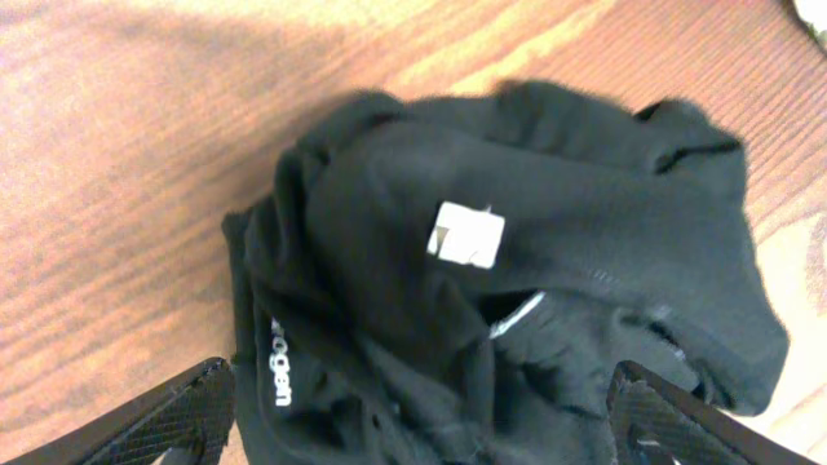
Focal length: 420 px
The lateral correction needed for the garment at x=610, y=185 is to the right.
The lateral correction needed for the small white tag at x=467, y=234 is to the right.
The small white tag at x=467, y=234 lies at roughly 190 mm from the camera.
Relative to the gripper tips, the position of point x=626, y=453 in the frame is lower.
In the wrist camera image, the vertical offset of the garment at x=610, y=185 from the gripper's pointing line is 9 mm up.
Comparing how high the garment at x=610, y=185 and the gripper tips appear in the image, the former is higher.
